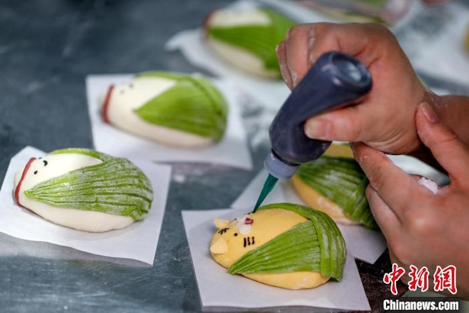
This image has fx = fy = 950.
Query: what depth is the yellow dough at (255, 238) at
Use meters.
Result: 0.694 meters
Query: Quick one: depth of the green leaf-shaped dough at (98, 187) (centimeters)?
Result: 71.0 centimeters
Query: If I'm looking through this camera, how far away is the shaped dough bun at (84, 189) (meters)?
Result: 0.706 meters
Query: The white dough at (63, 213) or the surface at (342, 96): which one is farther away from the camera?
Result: the white dough at (63, 213)
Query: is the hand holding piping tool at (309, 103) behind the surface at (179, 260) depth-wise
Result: no
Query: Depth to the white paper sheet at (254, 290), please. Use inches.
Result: 27.0 inches
